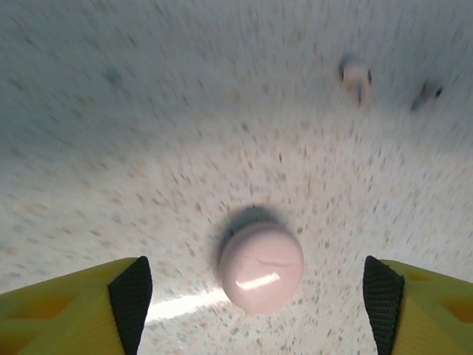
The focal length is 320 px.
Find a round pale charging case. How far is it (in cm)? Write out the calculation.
Location: (263, 257)
Opposite edges: (237, 306), (284, 228)
Size in the image = sqrt((284 - 237)**2 + (306 - 228)**2) = 91 px
True size ~ 4.8 cm
Depth = focal length * true size / size in the image = 320 * 4.8 / 91 = 16.9 cm
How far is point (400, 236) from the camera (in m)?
0.237
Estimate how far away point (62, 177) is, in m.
0.147
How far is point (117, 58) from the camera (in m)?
0.154
